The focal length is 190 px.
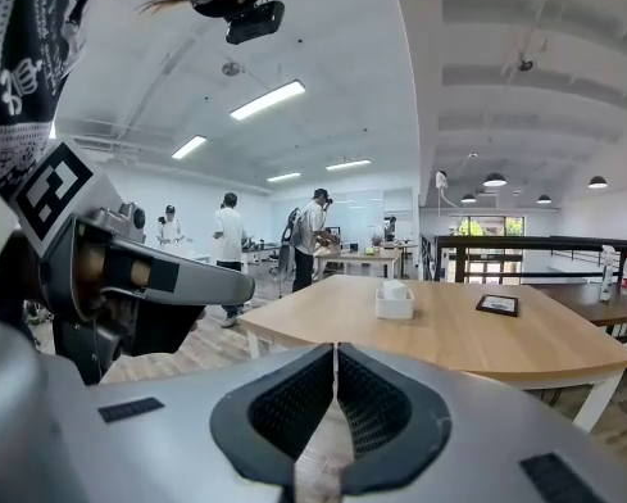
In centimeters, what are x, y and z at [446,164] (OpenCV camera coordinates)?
(394.8, -265.0, 476.1)

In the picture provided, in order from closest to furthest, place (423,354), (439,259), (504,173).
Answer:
1. (423,354)
2. (439,259)
3. (504,173)

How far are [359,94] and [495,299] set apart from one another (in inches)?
154.31

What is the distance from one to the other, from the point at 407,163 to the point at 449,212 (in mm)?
1978

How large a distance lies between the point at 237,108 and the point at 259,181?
4198 mm

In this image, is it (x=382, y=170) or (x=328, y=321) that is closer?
(x=328, y=321)

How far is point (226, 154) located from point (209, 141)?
2.850ft

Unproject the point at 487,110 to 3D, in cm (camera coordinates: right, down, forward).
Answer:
(325.5, -275.9, 236.2)

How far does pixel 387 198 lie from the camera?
521.7cm

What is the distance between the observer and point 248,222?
626.1 cm

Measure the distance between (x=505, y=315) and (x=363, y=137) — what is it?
17.120ft

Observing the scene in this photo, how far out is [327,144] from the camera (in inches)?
196.18

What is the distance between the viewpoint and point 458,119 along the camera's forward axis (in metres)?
2.918

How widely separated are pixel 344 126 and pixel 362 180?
1.773 m

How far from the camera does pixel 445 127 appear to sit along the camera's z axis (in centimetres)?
328.8

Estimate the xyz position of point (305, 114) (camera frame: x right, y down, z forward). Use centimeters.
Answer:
(-22.5, -292.6, 370.1)

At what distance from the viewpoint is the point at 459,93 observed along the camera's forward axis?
2.234m

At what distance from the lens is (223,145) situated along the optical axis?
482.7cm

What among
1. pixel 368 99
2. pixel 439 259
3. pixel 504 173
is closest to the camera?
pixel 439 259

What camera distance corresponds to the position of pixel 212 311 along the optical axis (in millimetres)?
2547

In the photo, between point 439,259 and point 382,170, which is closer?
point 439,259

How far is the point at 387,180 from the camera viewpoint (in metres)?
5.122
